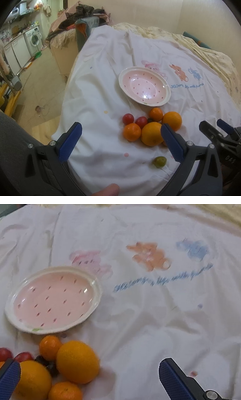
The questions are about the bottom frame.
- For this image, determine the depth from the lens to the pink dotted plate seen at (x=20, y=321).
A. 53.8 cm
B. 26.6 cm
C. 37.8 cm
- B
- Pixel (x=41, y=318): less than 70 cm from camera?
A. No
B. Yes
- B
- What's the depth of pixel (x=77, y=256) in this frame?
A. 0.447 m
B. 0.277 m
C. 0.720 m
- A
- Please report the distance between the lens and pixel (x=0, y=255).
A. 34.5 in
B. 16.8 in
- B
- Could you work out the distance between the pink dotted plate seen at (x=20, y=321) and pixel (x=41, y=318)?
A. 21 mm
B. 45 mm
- B
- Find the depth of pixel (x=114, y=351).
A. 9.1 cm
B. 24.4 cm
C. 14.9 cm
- B
